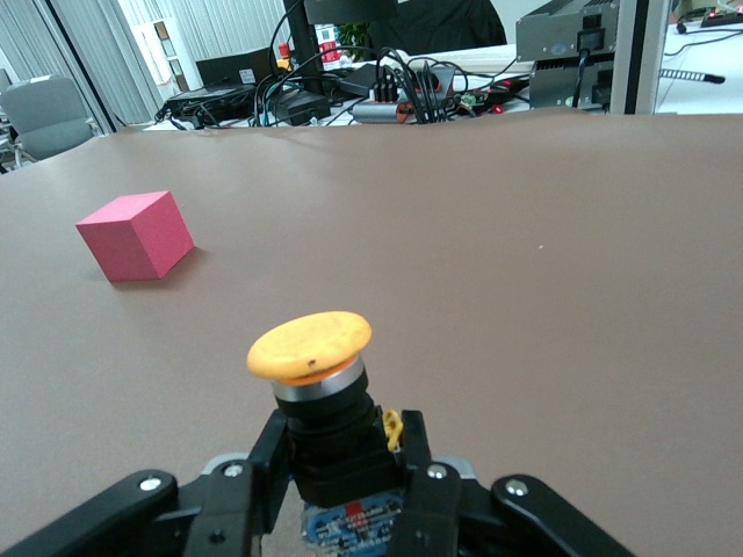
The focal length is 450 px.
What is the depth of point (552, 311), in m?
0.26
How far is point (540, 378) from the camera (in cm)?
22.4
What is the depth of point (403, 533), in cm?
8.7
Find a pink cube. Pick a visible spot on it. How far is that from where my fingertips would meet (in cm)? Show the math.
Where the fingertips would meet: pixel (346, 453), depth ≈ 16.4 cm
Pink cube: pixel (137, 237), depth ≈ 37.3 cm
Forward = object depth − fingertip depth = 37.3 − 16.4 = 20.9 cm
Right of the fingertips ≈ -18.8 cm
Down from the fingertips ≈ -10.1 cm
Total distance = √(forward² + right² + down²) = √(20.9² + (-18.8)² + (-10.1)²) = 29.9 cm
